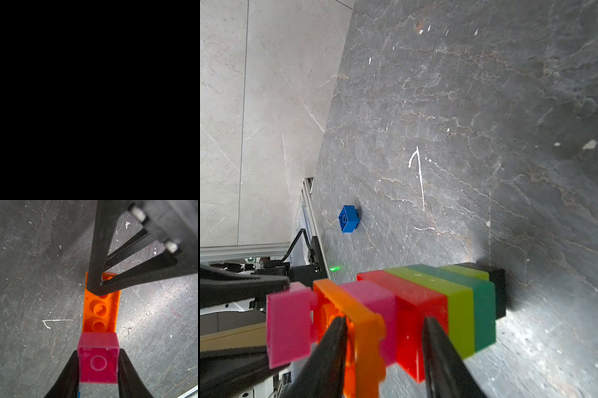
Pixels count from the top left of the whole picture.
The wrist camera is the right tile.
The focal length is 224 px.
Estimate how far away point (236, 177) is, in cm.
62.5
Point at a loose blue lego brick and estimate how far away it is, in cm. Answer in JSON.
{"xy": [348, 219], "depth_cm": 36.4}
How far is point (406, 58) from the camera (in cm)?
27.8
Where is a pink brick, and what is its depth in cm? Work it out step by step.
Location: (288, 327)
Edges: (266, 324), (310, 327)
Size in the image = √((310 − 266)² + (327 − 324)²) = 44 px
Real size ≈ 2.3 cm
Depth = focal length × real size ÷ size in the image = 224 × 2.3 ÷ 44 = 11.7 cm
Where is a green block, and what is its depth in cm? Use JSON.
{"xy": [456, 303], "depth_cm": 12.1}
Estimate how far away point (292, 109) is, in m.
0.581
